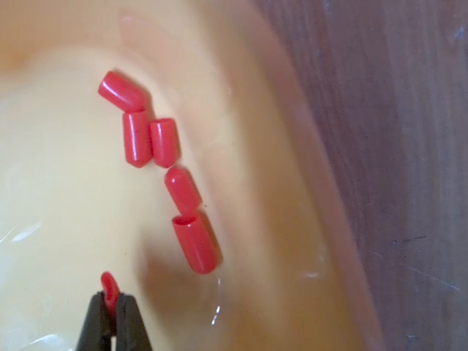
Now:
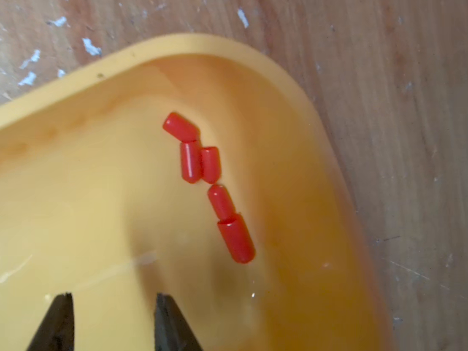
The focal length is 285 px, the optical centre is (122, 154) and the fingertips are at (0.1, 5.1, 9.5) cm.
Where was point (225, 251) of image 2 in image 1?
[182, 257]
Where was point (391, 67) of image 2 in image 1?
[436, 4]
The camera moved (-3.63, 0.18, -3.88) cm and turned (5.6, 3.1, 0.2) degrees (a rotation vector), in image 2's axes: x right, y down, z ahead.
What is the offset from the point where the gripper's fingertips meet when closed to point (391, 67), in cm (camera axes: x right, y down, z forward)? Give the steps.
Match in image 1: (436, 4)
Lens distortion: small
Without the rotation = (436, 4) rotated by (-5.6, -3.1, -0.2) degrees = (391, 44)
Shift in y = 44 - 67 = -23 px
Pixels from centre = 44 - 154 = -110 px
Depth = (focal length * move down - pixels from centre * move ahead) / shift = (285 * 0.18 - (-110) * (-3.88)) / (-23) = (51.3 - 426.8) / (-23) = -375.5 / (-23) = 16.3 cm
Right of the camera ≈ 15.5 cm
Down from the camera ≈ -4.7 cm
Offset = (right, down, depth) - fingertips = (15.5, -4.7, 16.3) - (0.1, 5.1, 9.5) = (15.4, -9.8, 6.8) cm
Between the fingers? no
